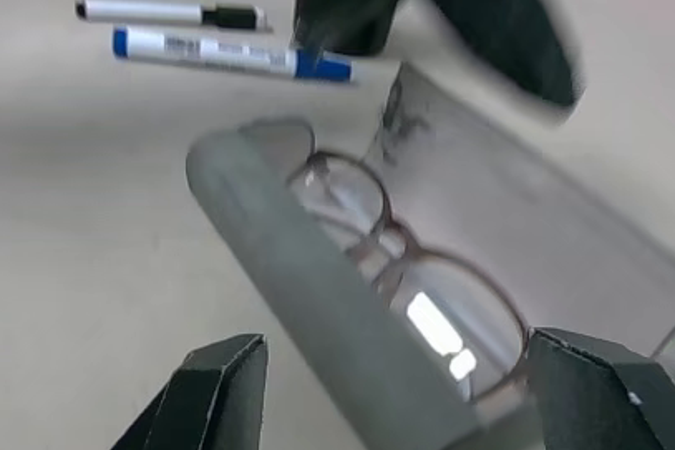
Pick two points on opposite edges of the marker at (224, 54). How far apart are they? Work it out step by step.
True size ≈ 12.3 cm
Opposite edges: (112, 41), (350, 69)
Size in the image = √((350 − 112)² + (69 − 41)²) = 240 px
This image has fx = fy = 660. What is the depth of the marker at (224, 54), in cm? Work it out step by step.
Depth = focal length × true size ÷ size in the image = 660 × 12.3 ÷ 240 = 33.8 cm
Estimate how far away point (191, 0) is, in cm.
40.8
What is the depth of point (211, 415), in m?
0.073
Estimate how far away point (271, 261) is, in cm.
19.7
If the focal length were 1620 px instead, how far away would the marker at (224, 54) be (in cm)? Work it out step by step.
Depth = focal length × true size ÷ size in the image = 1620 × 12.3 ÷ 240 = 83.0 cm
